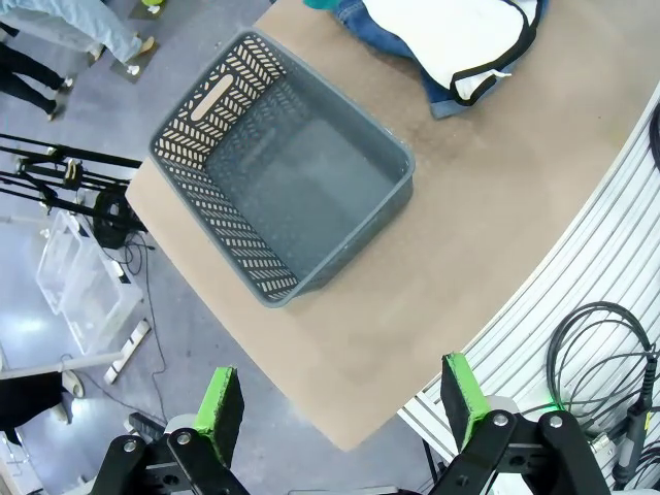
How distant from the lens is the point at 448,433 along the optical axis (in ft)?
1.841

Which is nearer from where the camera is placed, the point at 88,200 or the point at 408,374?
the point at 408,374

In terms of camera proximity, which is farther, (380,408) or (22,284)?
(22,284)

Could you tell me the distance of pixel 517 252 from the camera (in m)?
0.429

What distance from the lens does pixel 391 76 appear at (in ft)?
1.603

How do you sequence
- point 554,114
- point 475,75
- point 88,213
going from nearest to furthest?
point 475,75, point 554,114, point 88,213

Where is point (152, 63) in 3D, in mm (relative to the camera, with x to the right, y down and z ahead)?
(-1012, -1069, 1782)

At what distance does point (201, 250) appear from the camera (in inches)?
22.37

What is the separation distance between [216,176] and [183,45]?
1645 millimetres

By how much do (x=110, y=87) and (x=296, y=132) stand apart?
81.54 inches

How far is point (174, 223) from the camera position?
58.9 centimetres

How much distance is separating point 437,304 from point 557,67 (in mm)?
381

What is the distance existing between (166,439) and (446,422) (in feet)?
1.908

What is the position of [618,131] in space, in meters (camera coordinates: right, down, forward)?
(0.402, -0.164, 0.386)

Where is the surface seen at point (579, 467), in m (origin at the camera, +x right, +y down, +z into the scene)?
(0.062, 0.054, 0.065)

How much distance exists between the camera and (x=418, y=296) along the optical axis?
18.33 inches

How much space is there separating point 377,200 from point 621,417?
585mm

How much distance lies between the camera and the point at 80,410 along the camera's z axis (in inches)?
72.69

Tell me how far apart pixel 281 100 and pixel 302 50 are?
3.82 inches

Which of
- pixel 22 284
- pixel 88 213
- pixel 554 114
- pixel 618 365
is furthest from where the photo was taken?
pixel 22 284

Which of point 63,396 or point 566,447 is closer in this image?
point 566,447

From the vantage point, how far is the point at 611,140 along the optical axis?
0.390 meters

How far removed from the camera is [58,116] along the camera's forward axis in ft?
6.805
